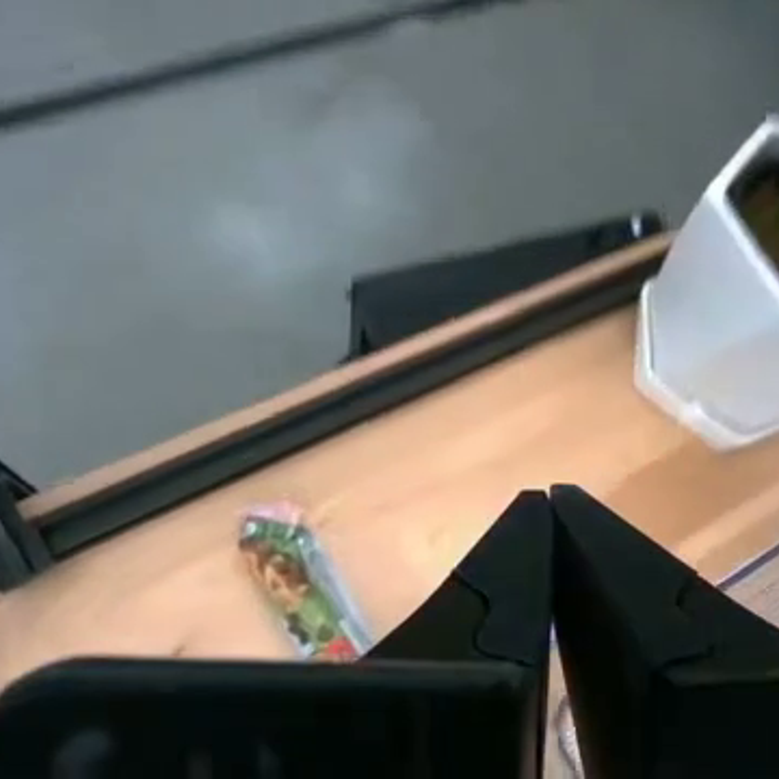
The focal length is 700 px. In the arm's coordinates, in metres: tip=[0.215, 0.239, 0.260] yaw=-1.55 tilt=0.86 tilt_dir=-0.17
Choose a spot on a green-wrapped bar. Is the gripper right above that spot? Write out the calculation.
Green-wrapped bar: at (295, 583)
Going straight down, the gripper lands at: (371, 688)
Error right in the image ≈ -0.041 m
Error up in the image ≈ 0.047 m
Image right, in the arm's axes = (cos(yaw), sin(yaw)) = (cos(-1.55), sin(-1.55)) = (0.021, -1.000)
Image up, in the arm's axes = (-sin(yaw), cos(yaw)) = (1.000, 0.021)
Move = error right × image right + error up × image up = -0.041 × (0.021, -1.000) + 0.047 × (1.000, 0.021) = (0.046, 0.042) m
Target = tip + move = (0.215, 0.239) + (0.046, 0.042) = (0.261, 0.281) m
Distance to move = √(0.046² + 0.042²) = 0.062 m
Lined up (within 0.02 m)? 0.062 ≥ 0.02, so no
